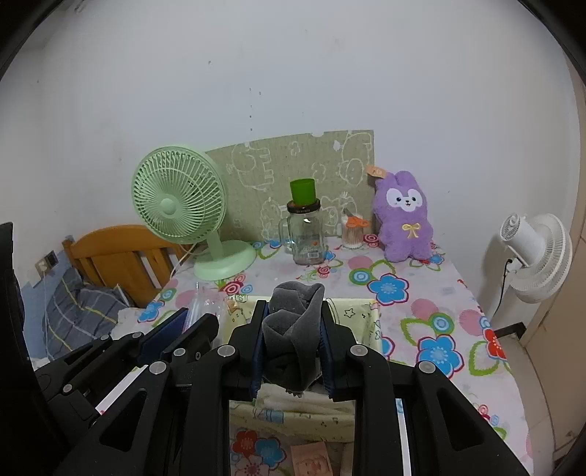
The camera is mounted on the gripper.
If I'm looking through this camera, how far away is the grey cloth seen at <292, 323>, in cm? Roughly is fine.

Roughly 10 cm from the viewpoint.

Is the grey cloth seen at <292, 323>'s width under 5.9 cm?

yes

